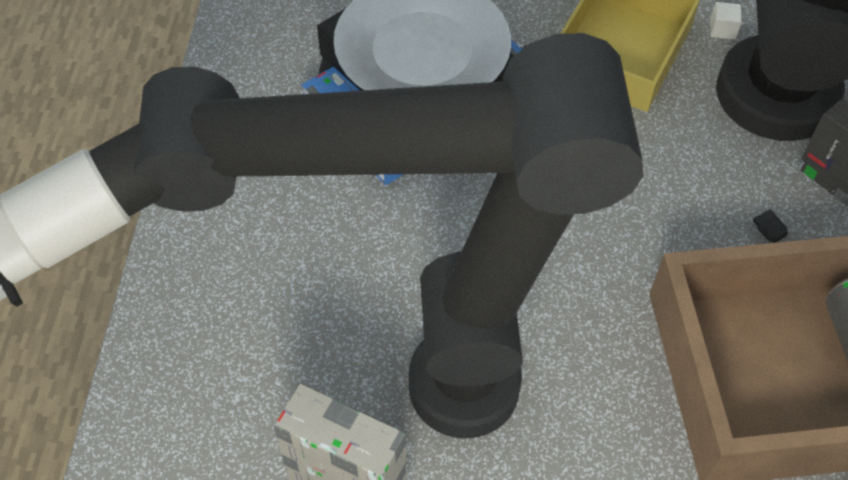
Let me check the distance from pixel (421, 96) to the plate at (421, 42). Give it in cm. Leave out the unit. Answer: 43.2
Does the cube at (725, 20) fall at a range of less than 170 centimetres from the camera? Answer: Yes
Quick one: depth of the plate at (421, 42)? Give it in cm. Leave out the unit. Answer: 112.9
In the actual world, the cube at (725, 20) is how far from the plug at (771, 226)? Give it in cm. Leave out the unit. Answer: 27.5
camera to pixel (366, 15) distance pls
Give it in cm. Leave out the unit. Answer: 113.9
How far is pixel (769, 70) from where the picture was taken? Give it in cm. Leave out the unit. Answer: 108.8
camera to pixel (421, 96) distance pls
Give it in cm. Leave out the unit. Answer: 71.2
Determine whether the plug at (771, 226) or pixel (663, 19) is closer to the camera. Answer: plug at (771, 226)
